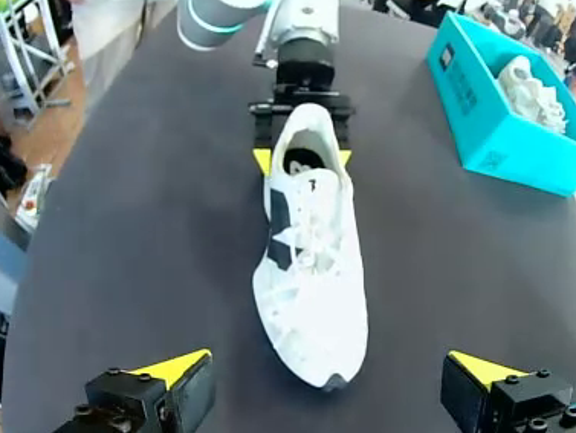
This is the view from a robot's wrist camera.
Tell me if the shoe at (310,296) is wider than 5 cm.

Yes.

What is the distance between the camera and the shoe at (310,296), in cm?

I'd estimate 28.1 cm.

